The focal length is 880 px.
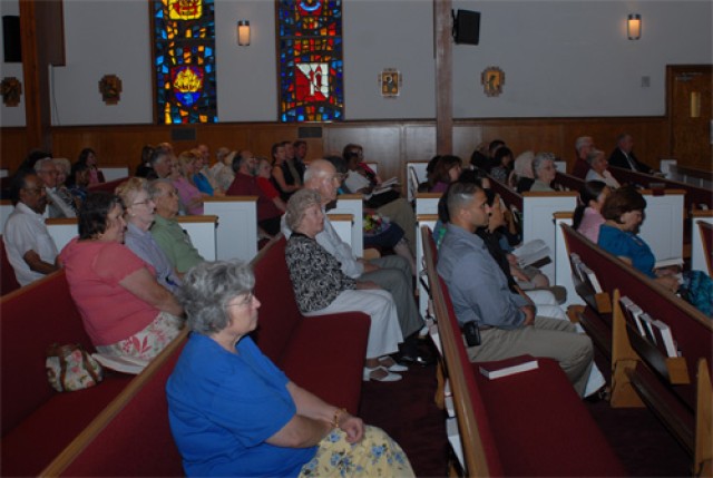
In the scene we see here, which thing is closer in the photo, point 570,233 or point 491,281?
point 491,281

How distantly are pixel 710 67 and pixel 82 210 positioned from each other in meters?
12.6

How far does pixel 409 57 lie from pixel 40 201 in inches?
379

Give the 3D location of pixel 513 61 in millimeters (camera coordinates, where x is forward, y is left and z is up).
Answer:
(14008, -2503, 2832)

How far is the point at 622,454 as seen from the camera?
12.6 ft

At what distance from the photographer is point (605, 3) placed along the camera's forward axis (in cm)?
1395

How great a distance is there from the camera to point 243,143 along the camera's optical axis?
1425 centimetres

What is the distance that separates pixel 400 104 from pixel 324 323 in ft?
32.6

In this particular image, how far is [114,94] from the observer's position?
14242 mm

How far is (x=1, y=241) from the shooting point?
5.21 m

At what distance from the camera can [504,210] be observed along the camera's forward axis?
703cm

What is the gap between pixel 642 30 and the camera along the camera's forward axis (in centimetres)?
1396

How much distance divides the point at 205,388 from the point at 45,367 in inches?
48.3

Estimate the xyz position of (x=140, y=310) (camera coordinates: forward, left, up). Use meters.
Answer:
(3.81, 0.94, -0.31)

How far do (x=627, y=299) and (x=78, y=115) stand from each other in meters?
12.3

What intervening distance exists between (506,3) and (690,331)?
11.6 m

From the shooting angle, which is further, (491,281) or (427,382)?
(427,382)

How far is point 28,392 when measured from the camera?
3234mm

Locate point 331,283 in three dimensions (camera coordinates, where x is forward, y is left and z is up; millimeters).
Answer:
(4793, 137, -244)

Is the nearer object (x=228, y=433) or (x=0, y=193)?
(x=228, y=433)

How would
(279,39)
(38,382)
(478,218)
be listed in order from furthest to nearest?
1. (279,39)
2. (478,218)
3. (38,382)

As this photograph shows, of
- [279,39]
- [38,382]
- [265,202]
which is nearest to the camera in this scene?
[38,382]

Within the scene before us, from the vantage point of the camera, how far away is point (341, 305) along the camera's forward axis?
480 cm
